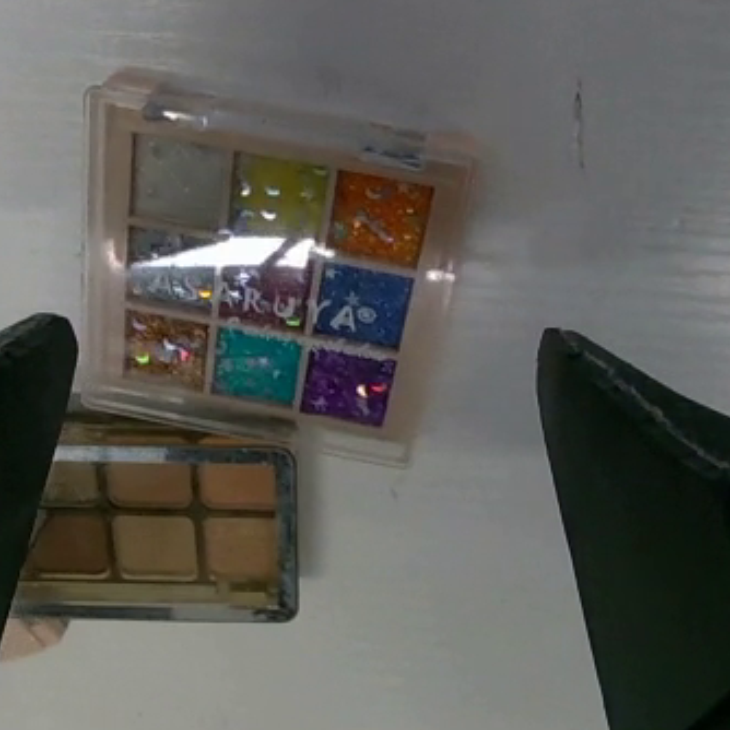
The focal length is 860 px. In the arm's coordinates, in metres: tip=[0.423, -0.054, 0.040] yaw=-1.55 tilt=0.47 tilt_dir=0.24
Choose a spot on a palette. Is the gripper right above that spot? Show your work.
Palette: pixel (274, 248)
Where the gripper would land: (316, 286)
Gap right in the image: about -0.008 m
Gap up in the image: about 0.007 m
Image right, in the arm's axes = (cos(yaw), sin(yaw)) = (cos(-1.55), sin(-1.55)) = (0.021, -1.000)
Image up, in the arm's axes = (-sin(yaw), cos(yaw)) = (1.000, 0.021)
Move = gap right * image right + gap up * image up = -0.008 * (0.021, -1.000) + 0.007 * (1.000, 0.021) = (0.007, 0.008) m
Target = tip + move = (0.423, -0.054) + (0.007, 0.008) = (0.430, -0.046) m
Distance to move = sqrt(0.007^2 + 0.008^2) = 0.011 m
Lined up (within 0.02 m)? 0.011 < 0.02, so yes
